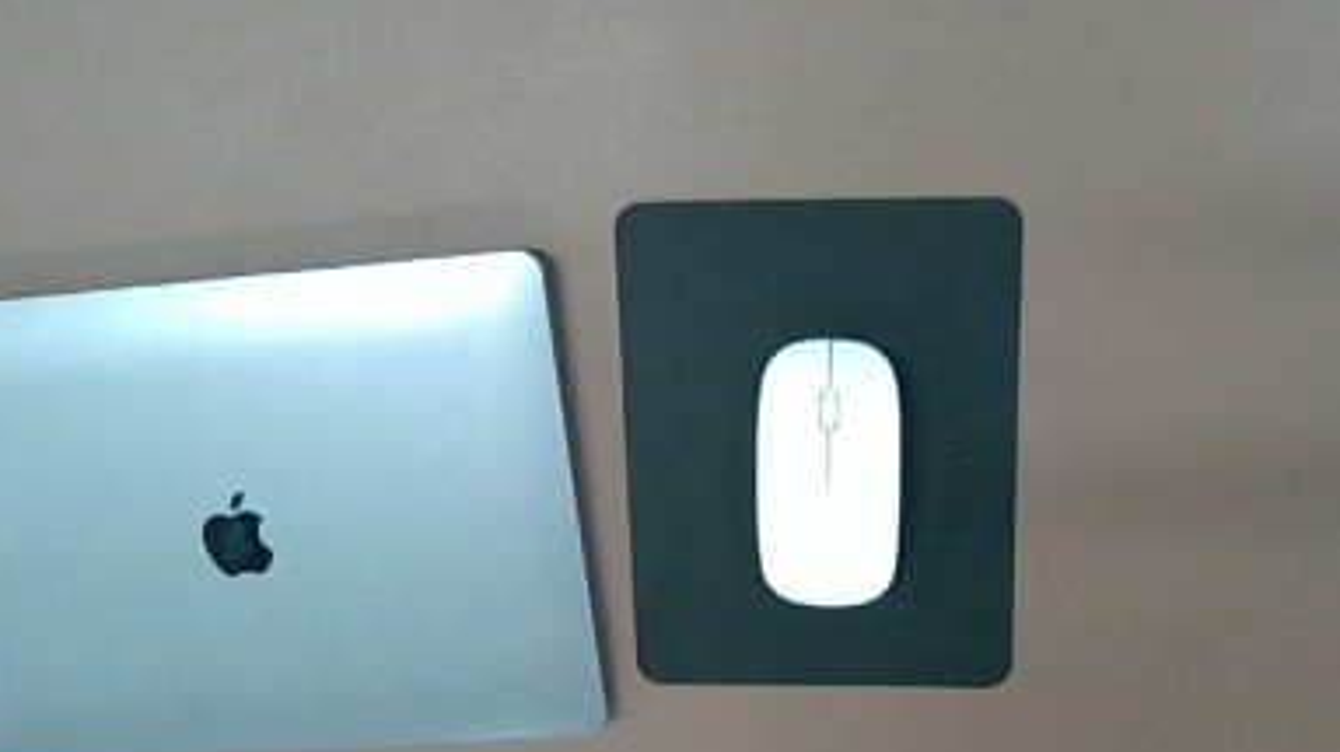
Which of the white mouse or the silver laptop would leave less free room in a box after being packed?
The silver laptop
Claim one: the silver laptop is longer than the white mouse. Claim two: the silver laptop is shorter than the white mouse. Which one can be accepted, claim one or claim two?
Claim one
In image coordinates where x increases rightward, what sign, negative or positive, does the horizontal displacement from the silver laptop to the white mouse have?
Positive
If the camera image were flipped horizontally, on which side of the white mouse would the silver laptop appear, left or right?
Right
